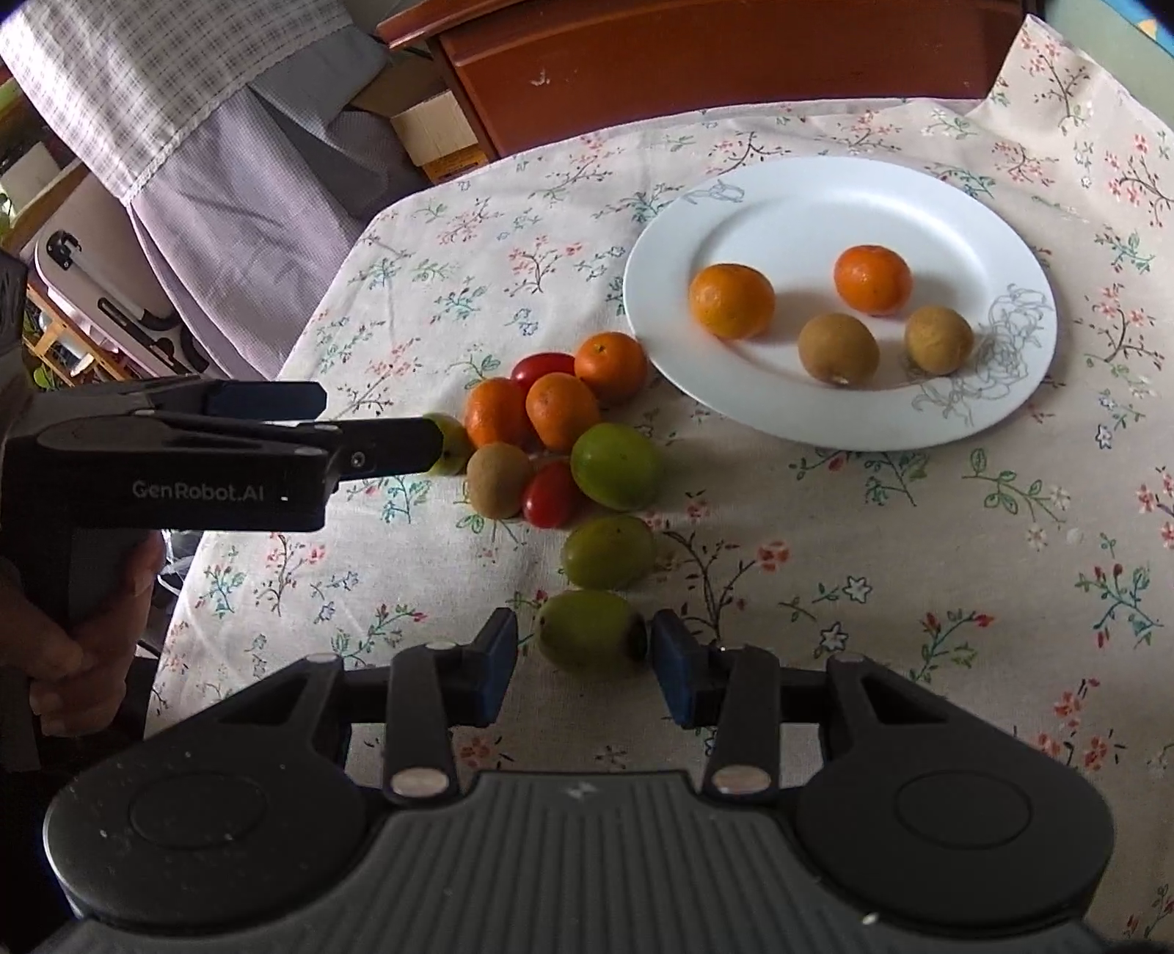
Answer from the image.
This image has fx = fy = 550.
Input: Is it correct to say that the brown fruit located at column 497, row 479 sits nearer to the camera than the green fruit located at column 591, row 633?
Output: no
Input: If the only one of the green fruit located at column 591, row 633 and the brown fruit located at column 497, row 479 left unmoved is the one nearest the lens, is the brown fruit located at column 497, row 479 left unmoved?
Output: no
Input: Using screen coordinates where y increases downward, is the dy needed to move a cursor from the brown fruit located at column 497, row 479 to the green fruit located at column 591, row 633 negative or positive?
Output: positive
